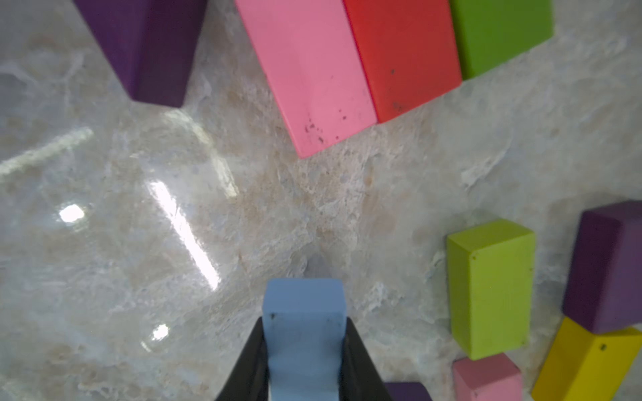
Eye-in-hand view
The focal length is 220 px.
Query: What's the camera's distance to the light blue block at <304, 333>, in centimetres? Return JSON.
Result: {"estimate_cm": 7.2}
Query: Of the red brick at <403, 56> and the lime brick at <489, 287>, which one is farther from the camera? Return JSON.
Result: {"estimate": "lime brick"}
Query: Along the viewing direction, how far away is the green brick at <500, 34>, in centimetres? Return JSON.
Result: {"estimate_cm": 7.3}
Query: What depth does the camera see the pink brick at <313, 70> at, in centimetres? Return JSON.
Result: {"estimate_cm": 7.1}
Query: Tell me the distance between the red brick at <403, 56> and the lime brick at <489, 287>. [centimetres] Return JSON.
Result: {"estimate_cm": 10.1}
